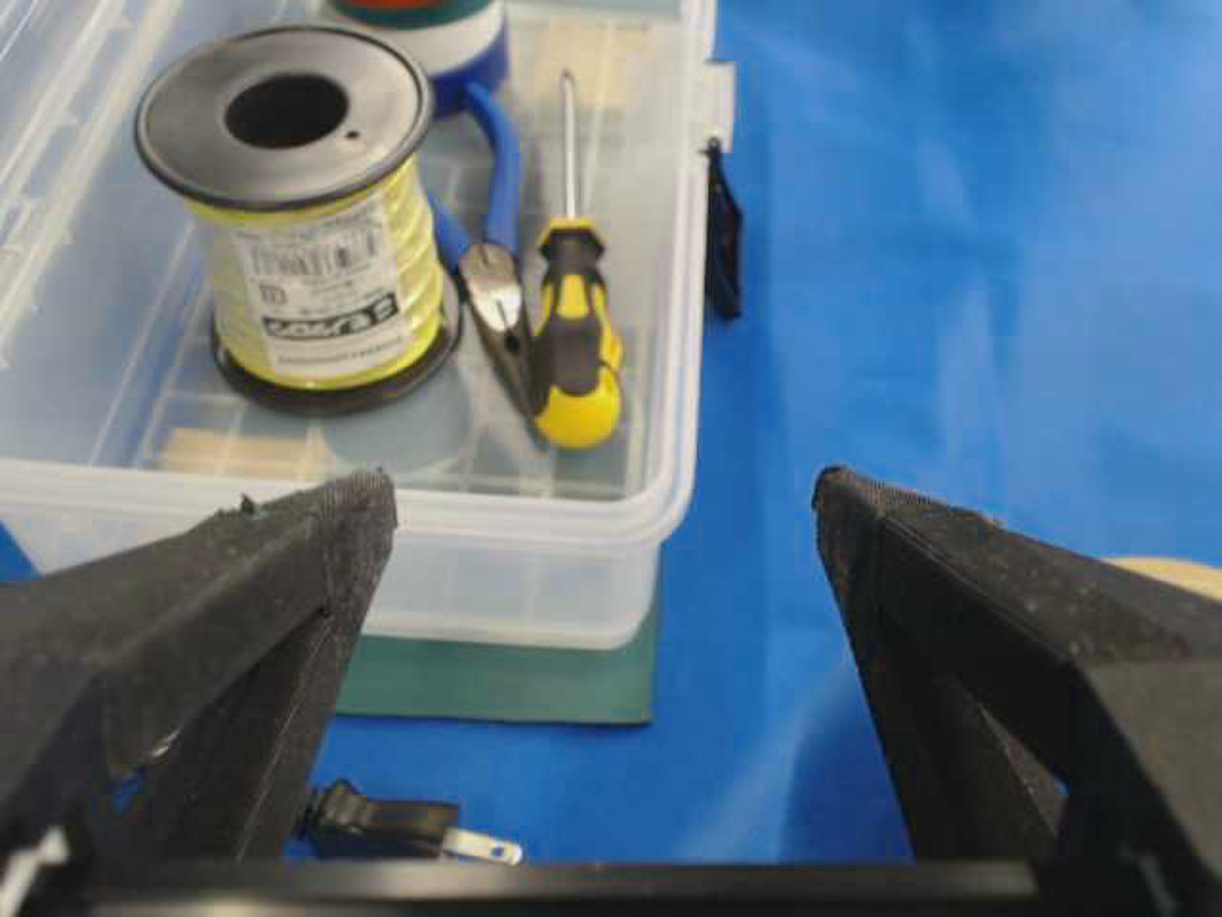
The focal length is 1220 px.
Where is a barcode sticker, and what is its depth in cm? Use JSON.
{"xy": [325, 295], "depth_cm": 33.7}
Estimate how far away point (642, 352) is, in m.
0.39
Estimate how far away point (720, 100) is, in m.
0.35
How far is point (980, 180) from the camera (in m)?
0.45
